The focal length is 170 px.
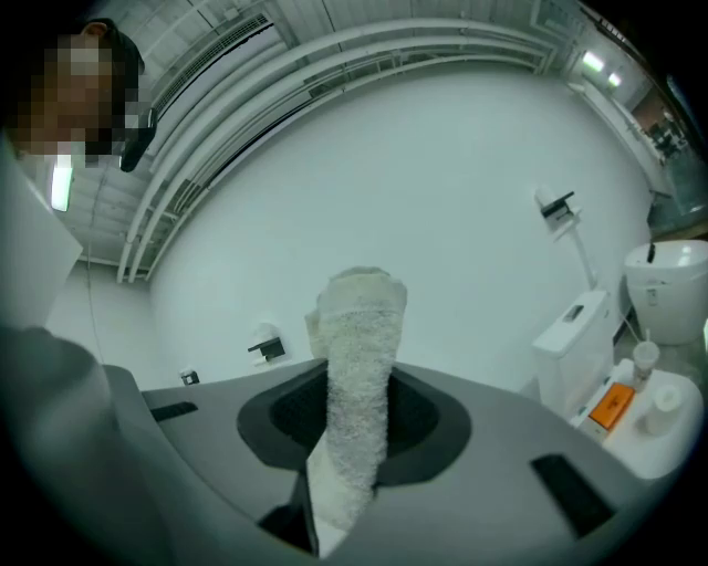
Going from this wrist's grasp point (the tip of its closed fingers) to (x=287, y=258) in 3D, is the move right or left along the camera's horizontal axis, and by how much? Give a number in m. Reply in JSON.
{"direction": "left", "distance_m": 0.355}

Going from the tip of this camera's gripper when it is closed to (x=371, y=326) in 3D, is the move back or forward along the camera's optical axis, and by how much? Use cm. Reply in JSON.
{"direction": "back", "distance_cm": 1.9}

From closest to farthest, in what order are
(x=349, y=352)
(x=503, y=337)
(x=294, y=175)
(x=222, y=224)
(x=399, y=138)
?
(x=349, y=352), (x=503, y=337), (x=399, y=138), (x=294, y=175), (x=222, y=224)

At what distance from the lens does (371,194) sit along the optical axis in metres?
0.78

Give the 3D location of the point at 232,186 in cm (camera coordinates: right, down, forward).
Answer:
(-98.5, -76.3, 107.7)

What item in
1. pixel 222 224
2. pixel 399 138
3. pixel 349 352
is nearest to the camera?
pixel 349 352

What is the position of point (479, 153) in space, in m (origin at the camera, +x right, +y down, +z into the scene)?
(0.690, -0.703, 0.661)

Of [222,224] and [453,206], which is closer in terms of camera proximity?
[453,206]

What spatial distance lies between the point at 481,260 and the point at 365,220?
0.56m

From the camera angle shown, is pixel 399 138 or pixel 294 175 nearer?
pixel 399 138

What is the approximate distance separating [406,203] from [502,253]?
1.660ft

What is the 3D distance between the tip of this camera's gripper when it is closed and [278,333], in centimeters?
86.3

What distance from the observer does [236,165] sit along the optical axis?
1027 millimetres

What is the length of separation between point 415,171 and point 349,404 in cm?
96.0

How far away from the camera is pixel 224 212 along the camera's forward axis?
1.06m

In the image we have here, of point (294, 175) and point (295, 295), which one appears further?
point (294, 175)

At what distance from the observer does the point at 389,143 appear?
2.590 feet

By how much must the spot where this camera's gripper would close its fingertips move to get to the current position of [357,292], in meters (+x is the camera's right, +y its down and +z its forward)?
(0.009, -0.046, -0.012)

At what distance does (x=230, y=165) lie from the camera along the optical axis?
1.00 m

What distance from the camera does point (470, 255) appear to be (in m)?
0.65

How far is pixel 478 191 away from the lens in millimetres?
655

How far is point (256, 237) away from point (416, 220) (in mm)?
920

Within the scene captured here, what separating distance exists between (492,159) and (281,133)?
58.70 inches

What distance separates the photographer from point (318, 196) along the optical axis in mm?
857

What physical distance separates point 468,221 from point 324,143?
0.97 metres

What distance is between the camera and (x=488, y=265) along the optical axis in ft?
2.05

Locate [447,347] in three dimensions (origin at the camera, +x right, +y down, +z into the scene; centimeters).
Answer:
(39.8, 29.0, 63.6)
